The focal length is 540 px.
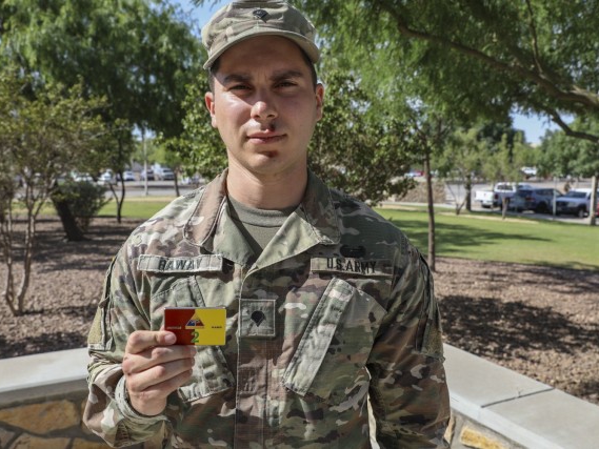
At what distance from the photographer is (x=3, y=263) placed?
435 inches

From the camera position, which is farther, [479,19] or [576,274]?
[576,274]

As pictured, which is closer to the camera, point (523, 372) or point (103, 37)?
point (523, 372)

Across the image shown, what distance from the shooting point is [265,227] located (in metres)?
1.68

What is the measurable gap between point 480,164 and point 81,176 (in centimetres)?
2487

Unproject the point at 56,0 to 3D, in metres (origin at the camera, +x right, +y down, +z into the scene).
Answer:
(-5.81, -5.36, 12.91)

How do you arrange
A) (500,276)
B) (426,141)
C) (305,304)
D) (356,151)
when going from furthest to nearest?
1. (500,276)
2. (426,141)
3. (356,151)
4. (305,304)

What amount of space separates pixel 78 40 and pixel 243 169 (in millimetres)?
12733

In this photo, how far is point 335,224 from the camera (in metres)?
1.69

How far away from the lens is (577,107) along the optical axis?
676cm

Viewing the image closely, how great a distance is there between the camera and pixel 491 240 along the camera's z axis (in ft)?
59.6

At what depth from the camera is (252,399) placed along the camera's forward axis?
1548 millimetres

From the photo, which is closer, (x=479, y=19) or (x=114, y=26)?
(x=479, y=19)

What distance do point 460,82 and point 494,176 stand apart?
2582cm

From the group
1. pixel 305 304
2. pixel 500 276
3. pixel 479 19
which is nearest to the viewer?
pixel 305 304

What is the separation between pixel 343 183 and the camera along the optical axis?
661 centimetres

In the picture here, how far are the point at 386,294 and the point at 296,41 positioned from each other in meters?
0.79

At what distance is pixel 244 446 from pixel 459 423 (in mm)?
1880

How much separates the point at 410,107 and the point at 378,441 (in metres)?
8.19

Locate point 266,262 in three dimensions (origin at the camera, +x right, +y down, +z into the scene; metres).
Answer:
(-0.09, 0.11, 1.56)

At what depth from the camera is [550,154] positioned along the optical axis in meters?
38.5

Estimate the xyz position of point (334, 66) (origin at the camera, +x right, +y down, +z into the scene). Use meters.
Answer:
(0.47, -2.14, 7.33)

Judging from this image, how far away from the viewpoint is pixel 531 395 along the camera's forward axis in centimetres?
297
